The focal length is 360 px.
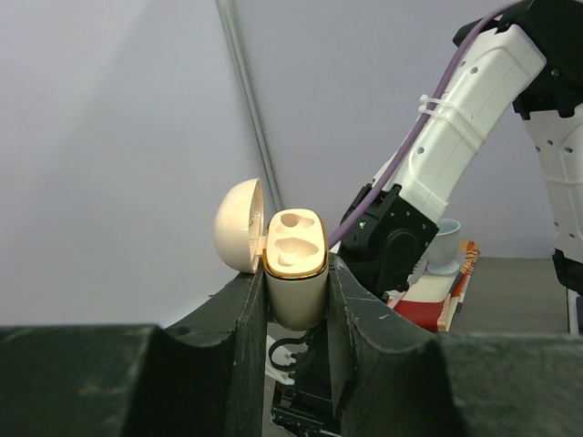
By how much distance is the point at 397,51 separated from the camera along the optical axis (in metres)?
0.773

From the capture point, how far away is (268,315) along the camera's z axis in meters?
0.127

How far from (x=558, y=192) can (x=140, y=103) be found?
76.6 centimetres

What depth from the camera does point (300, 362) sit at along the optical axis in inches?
14.15

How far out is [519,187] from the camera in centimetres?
73.6

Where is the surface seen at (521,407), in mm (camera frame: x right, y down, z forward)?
(19, 15, 29)

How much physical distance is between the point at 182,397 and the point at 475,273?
766 millimetres

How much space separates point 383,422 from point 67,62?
804mm

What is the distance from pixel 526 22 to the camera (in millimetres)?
292

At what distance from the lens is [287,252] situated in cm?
12.5

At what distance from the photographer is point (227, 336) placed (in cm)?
6.8

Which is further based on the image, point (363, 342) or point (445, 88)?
point (445, 88)

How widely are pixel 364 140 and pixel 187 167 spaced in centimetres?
44.2

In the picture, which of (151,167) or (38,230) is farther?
(151,167)

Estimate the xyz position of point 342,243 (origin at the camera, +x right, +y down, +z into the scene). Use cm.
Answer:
(4.5, 2.4, 34.9)

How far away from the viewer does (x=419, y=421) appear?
0.041 metres

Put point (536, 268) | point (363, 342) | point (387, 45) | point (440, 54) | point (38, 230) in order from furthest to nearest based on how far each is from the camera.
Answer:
1. point (387, 45)
2. point (440, 54)
3. point (536, 268)
4. point (38, 230)
5. point (363, 342)

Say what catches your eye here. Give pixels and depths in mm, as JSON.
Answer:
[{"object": "peach charging case", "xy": [295, 264], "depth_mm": 119}]
